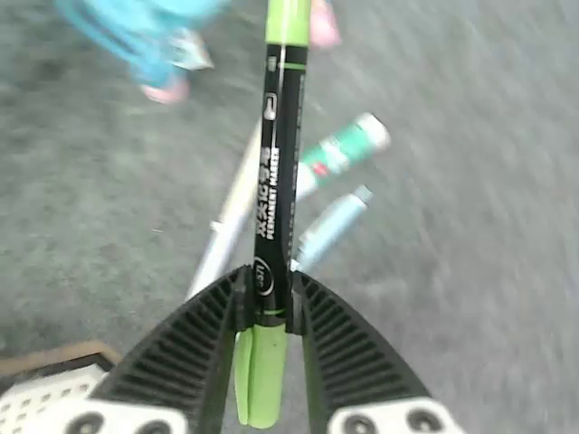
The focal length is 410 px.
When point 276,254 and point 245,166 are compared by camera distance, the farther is point 245,166.
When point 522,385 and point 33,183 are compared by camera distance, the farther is point 522,385.
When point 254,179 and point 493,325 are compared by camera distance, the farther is point 493,325.
